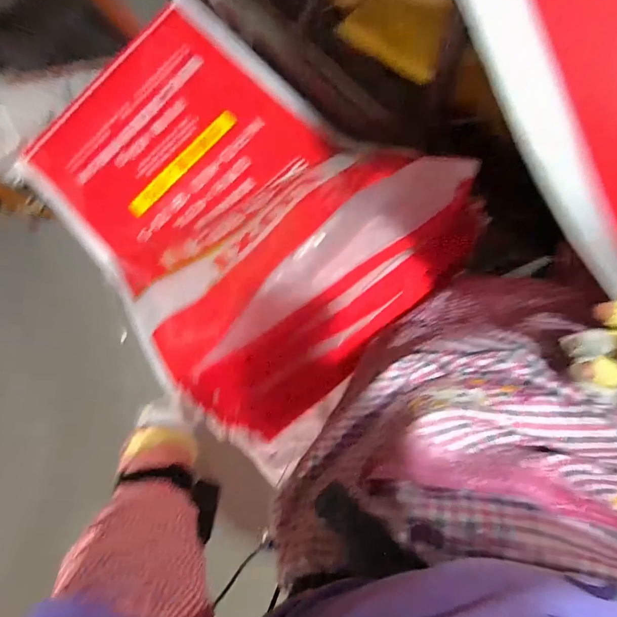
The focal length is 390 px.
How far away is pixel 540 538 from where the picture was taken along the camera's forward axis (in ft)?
0.682

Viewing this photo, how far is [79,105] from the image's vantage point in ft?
3.135

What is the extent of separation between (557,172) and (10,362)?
72.54 inches

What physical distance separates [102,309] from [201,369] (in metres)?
1.467

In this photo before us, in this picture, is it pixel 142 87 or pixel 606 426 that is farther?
pixel 142 87

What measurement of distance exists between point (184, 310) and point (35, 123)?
0.819 metres

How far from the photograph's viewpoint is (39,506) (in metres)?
1.602

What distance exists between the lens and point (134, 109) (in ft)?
3.131

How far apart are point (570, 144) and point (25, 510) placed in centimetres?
206.5

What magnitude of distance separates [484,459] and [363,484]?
8.5 centimetres

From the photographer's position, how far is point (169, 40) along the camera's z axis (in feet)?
3.095

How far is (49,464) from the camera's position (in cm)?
163.0

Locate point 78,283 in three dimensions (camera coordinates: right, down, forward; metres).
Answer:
(-0.919, -0.093, 1.586)

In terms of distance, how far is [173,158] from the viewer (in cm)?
93.5

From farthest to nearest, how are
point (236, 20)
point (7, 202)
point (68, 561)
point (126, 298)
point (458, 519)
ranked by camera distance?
point (7, 202), point (236, 20), point (126, 298), point (68, 561), point (458, 519)

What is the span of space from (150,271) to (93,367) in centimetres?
119.8

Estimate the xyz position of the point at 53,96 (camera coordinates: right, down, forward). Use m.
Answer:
(-0.663, -0.547, 1.061)

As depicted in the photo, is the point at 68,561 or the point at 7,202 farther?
the point at 7,202

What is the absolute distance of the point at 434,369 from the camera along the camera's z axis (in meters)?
0.344

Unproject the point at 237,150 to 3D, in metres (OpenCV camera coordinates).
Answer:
(-0.155, -0.349, 0.887)

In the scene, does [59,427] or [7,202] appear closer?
[7,202]

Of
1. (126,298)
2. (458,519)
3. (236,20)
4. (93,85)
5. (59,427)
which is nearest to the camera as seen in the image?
(458,519)

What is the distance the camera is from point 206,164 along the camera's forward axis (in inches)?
35.40
